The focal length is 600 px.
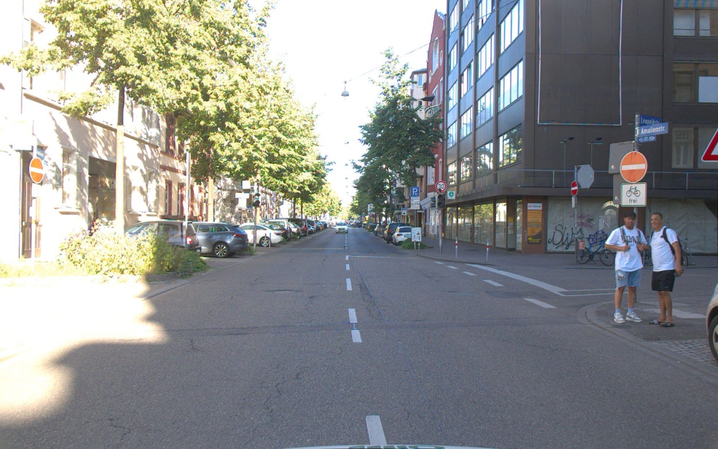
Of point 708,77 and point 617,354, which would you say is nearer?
point 617,354

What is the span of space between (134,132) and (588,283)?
24.8 meters

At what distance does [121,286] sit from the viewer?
46.0 ft

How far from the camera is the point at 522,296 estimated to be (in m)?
13.2

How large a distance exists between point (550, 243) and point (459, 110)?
2027cm

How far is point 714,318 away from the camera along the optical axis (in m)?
7.20

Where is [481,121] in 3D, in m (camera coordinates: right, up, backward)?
(7.68, 6.22, -39.75)

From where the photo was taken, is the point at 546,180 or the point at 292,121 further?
the point at 292,121

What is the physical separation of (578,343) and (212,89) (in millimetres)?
22765

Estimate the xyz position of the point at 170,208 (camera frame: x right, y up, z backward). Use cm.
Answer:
(-1236, 71, -3837)

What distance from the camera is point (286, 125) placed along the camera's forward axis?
1691 inches

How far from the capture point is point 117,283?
14.7 m

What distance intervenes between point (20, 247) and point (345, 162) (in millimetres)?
45921

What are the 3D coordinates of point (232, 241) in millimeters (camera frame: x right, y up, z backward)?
(-5656, -843, -25689)

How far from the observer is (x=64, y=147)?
946 inches

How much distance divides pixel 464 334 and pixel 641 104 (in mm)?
25349

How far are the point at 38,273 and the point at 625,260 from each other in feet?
42.5

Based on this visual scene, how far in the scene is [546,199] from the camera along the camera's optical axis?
1164 inches

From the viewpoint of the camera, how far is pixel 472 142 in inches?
1634

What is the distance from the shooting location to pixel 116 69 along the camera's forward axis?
15966 millimetres

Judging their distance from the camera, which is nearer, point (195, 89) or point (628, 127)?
point (195, 89)

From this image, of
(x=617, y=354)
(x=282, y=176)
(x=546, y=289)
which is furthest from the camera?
(x=282, y=176)

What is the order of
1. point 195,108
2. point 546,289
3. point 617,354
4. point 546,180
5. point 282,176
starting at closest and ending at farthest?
point 617,354 < point 546,289 < point 195,108 < point 546,180 < point 282,176
